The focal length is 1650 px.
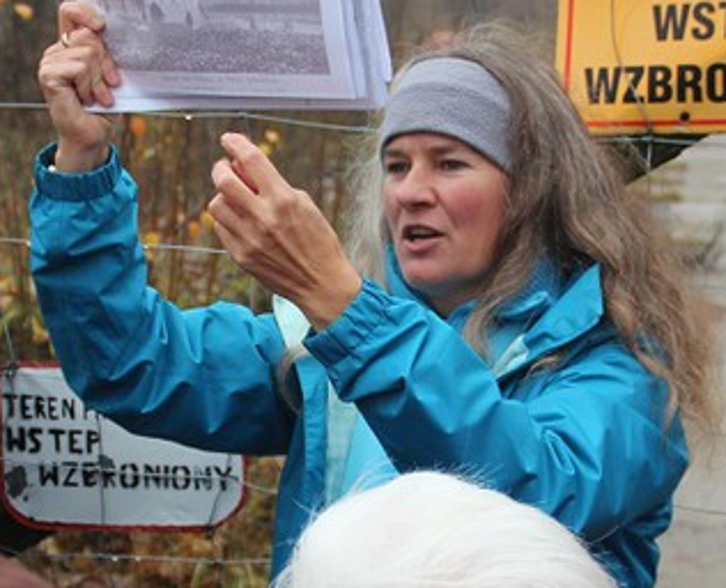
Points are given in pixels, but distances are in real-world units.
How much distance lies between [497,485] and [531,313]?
1.15 feet

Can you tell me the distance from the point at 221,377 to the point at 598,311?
0.58 metres

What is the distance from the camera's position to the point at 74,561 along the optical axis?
5205 millimetres

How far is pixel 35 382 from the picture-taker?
325 cm

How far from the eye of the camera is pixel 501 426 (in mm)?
2038

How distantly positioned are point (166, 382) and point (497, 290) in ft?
1.64

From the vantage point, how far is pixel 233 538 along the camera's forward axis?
5.39m

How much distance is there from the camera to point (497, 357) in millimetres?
2282

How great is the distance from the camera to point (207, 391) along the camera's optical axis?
96.4 inches

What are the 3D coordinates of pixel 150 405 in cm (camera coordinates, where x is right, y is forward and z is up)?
(-31, 241, -16)

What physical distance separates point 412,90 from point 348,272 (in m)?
0.42

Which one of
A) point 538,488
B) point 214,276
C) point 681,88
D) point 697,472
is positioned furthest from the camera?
point 697,472

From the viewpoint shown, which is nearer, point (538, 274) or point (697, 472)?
point (538, 274)

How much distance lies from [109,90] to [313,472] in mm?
619

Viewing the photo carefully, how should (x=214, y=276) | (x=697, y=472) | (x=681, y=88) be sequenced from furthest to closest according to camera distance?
(x=697, y=472), (x=214, y=276), (x=681, y=88)

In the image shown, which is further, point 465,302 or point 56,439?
point 56,439

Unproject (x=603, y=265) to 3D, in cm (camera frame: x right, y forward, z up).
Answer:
(35, 236, 4)

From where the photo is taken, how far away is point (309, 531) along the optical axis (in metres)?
1.58

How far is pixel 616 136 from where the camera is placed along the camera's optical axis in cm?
295

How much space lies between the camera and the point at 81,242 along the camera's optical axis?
2377mm

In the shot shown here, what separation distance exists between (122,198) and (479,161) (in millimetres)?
516

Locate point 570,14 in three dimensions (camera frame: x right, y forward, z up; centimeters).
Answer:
(38, 299, 50)
